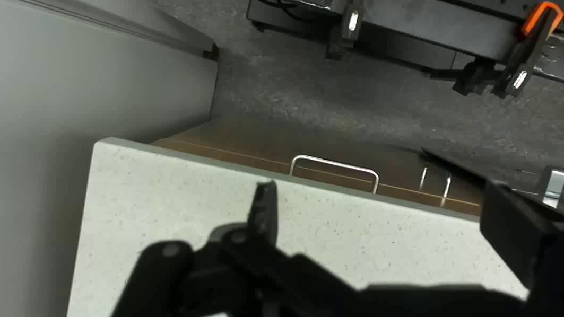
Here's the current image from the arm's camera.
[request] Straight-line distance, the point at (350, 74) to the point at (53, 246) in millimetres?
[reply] 949
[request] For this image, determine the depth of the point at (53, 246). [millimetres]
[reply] 481
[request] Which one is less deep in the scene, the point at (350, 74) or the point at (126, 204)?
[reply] point at (126, 204)
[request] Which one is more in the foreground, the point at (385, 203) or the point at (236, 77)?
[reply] point at (385, 203)
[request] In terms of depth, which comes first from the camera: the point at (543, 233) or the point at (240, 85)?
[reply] point at (543, 233)
